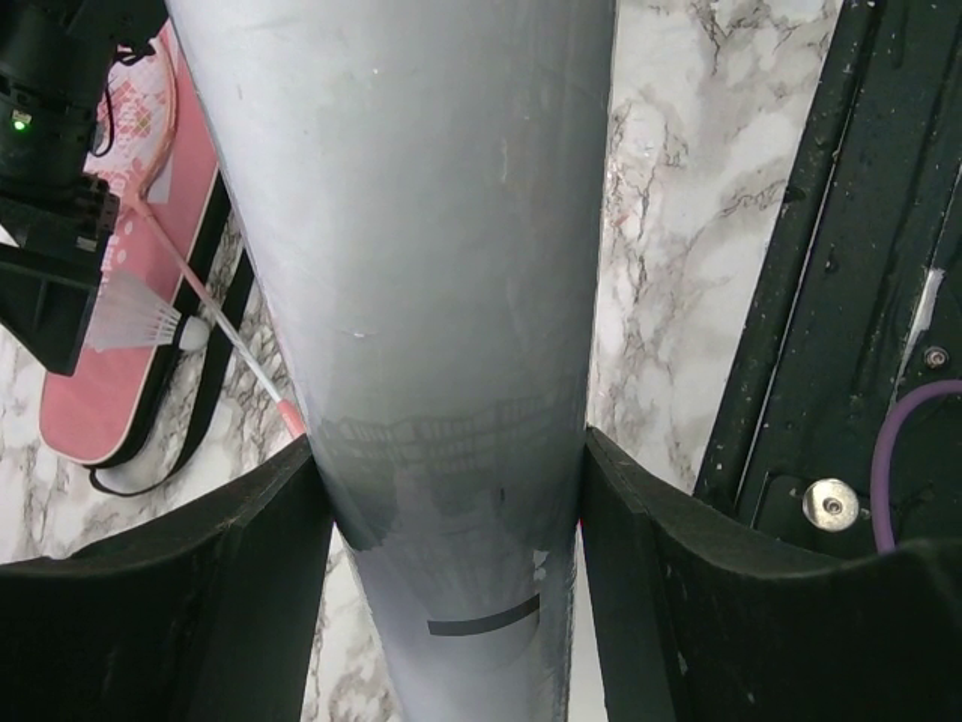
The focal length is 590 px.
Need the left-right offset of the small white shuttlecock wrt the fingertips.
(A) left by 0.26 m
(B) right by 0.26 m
A
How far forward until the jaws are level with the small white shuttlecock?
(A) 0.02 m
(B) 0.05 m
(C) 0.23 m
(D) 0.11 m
C
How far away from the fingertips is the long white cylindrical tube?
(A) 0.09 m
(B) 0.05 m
A
